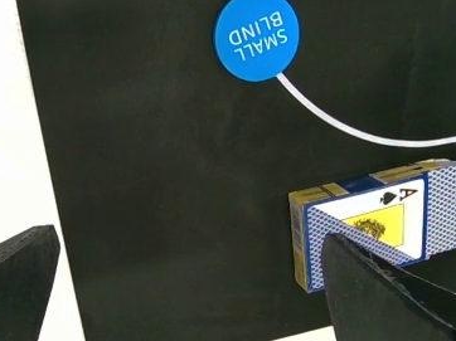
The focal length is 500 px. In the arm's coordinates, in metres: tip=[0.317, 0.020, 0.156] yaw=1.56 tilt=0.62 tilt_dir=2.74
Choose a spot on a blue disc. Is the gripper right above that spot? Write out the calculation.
Blue disc: pixel (258, 23)
Where the gripper would land: (133, 139)
Gap right in the image ≈ 0.072 m
Gap up in the image ≈ 0.064 m
Image right, in the arm's axes = (cos(yaw), sin(yaw)) = (cos(1.56), sin(1.56)) = (0.011, 1.000)
Image up, in the arm's axes = (-sin(yaw), cos(yaw)) = (-1.000, 0.011)
Move = gap right × image right + gap up × image up = 0.072 × (0.011, 1.000) + 0.064 × (-1.000, 0.011) = (-0.063, 0.073) m
Goal = tip + move = (0.317, 0.020) + (-0.063, 0.073) = (0.254, 0.093) m
Distance to move = √((-0.063)² + 0.073²) = 0.096 m
Lined up (within 0.02 m)? 0.096 ≥ 0.02, so no
